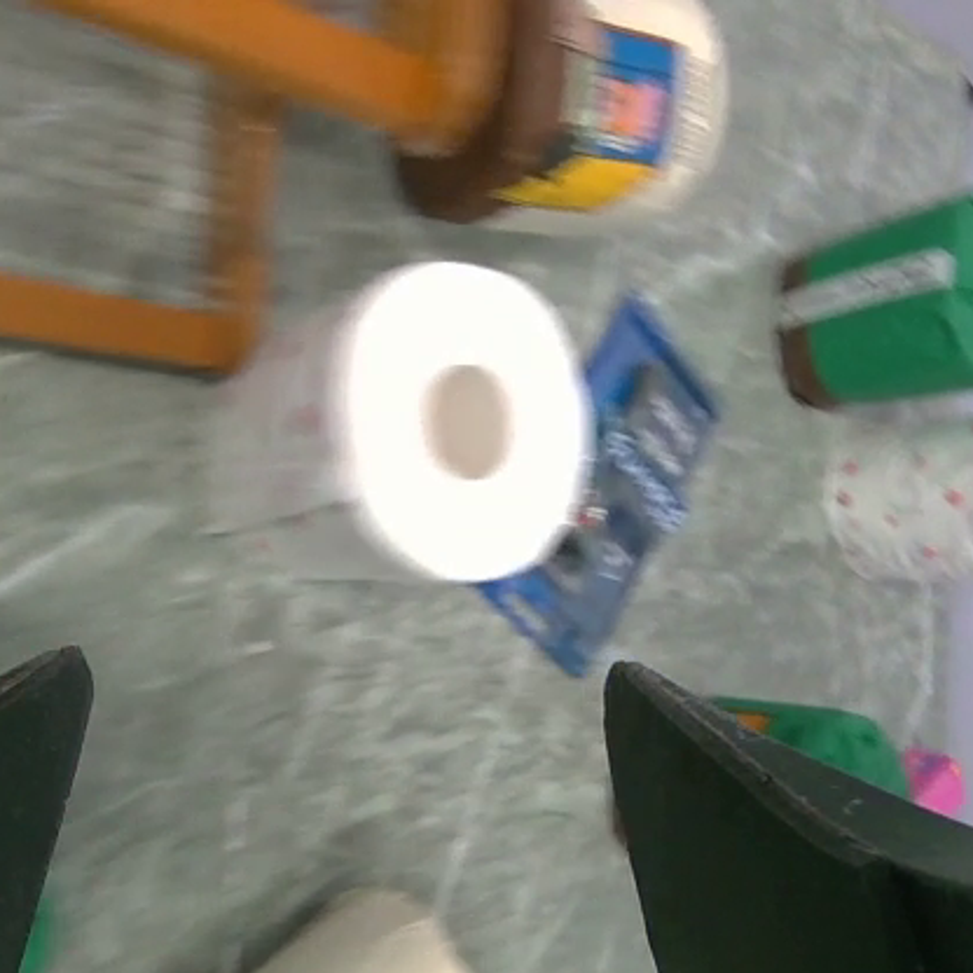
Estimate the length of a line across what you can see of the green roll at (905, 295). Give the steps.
Physical size ~ 10.3 cm
Endpoints: (884, 226), (936, 394)
Apparent size = sqrt((936 - 884)**2 + (394 - 226)**2) = 176 px
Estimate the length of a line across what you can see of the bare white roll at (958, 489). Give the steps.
Physical size ~ 10.2 cm
Endpoints: (958, 419), (958, 581)
Apparent size = 581 - 419 = 162 px
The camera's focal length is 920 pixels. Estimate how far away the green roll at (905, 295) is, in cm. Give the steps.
Distance = focal length * physical size / apparent size = 920 * 10.3 / 176 = 53.8 cm
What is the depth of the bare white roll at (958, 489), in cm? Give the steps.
Distance = focal length * physical size / apparent size = 920 * 10.2 / 162 = 57.9 cm
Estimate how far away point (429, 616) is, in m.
0.440
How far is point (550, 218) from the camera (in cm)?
40.6
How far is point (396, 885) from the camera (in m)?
0.432
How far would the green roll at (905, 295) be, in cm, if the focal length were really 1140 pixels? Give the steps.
Distance = focal length * physical size / apparent size = 1140 * 10.3 / 176 = 66.7 cm
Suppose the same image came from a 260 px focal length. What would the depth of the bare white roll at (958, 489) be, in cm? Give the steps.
Distance = focal length * physical size / apparent size = 260 * 10.2 / 162 = 16.4 cm
